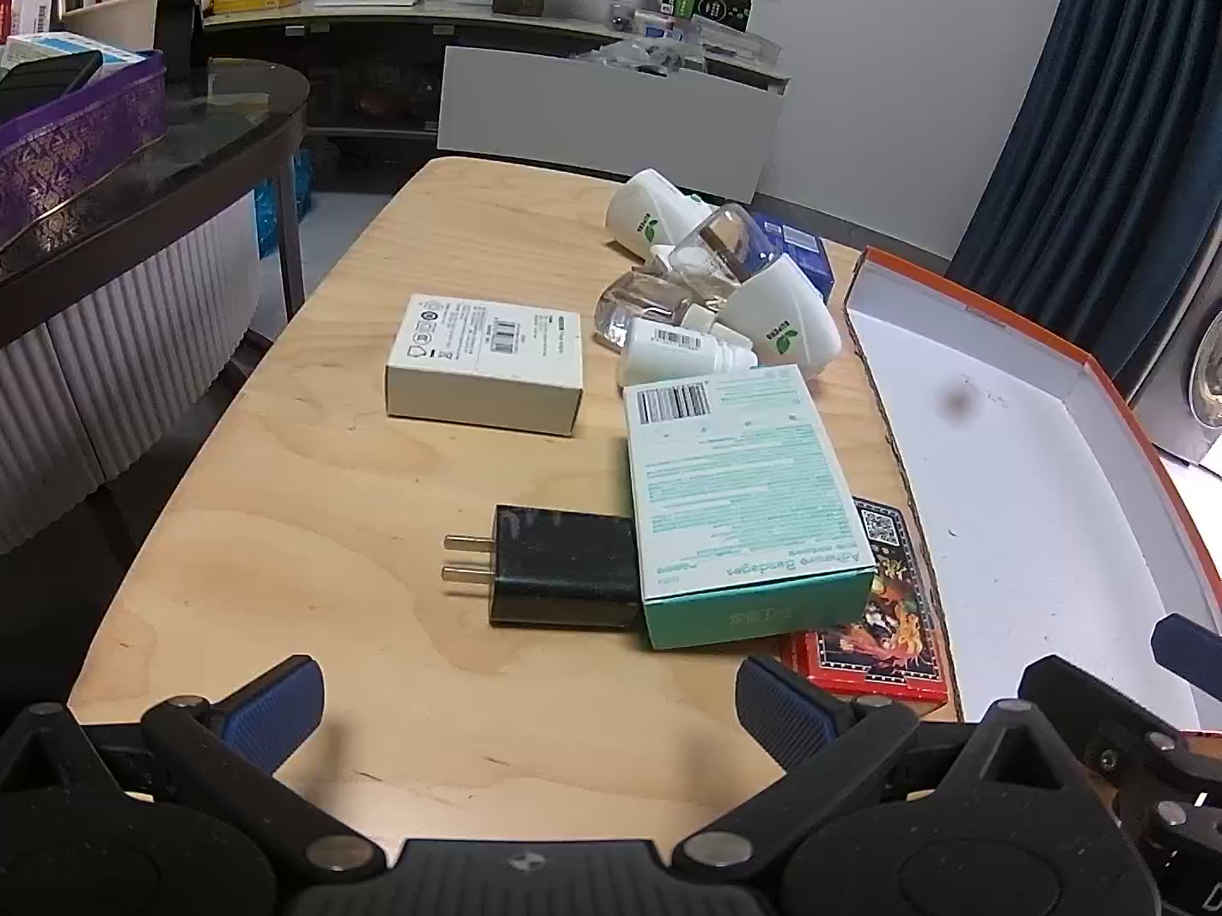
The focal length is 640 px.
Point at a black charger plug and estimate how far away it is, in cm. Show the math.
Location: (559, 566)
Endpoints: (540, 624), (543, 508)
Size in pixels = sqrt((543 - 540)^2 + (624 - 508)^2) = 116 px
Actual size ≈ 3.6 cm
Distance from the camera = focal length * actual size / size in pixels = 640 * 3.6 / 116 = 19.9 cm
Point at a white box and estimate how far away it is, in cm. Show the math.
Location: (487, 363)
Endpoints: (389, 353), (584, 376)
Size in pixels = sqrt((584 - 389)^2 + (376 - 353)^2) = 196 px
Actual size ≈ 7.5 cm
Distance from the camera = focal length * actual size / size in pixels = 640 * 7.5 / 196 = 24.5 cm
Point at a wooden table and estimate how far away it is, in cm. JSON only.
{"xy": [329, 461], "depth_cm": 23.1}
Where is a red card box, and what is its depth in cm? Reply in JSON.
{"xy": [878, 625], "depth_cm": 19.3}
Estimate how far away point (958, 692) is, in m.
0.199
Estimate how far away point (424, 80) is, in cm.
104.8
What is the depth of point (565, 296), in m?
0.331
